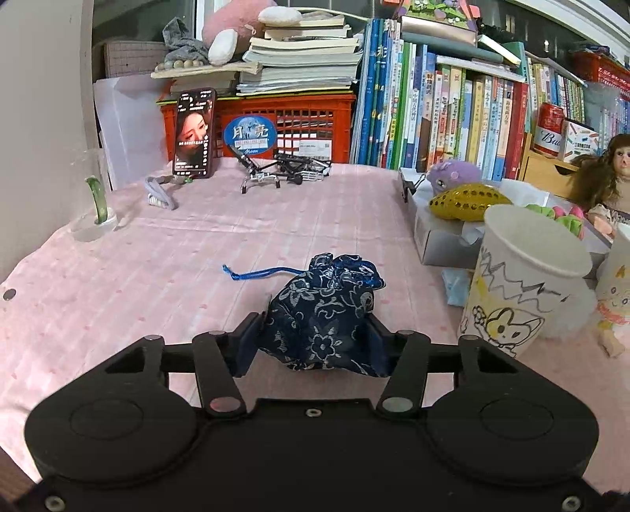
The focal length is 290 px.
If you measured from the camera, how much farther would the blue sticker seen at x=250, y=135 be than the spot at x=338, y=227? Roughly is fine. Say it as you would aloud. two hundred one millimetres
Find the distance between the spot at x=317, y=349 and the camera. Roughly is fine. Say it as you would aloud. one hundred thirty-one millimetres
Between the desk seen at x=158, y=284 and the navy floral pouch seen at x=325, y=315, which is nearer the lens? the navy floral pouch
